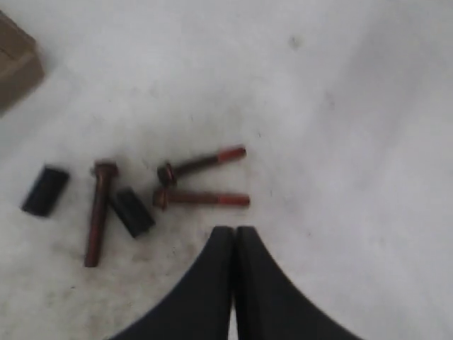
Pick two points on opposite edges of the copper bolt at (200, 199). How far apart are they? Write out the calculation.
Real size: about 7.0 cm
Edge pixels: (153, 199), (249, 199)
Apparent size = 249 - 153 = 96 px
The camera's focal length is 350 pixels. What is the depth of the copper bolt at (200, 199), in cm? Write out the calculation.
Distance from the camera = focal length * real size / apparent size = 350 * 7.0 / 96 = 25.5 cm
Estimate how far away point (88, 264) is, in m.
0.216
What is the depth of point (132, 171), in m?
0.244
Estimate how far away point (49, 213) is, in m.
0.223
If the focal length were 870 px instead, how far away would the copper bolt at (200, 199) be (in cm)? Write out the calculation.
Distance from the camera = focal length * real size / apparent size = 870 * 7.0 / 96 = 63.4 cm
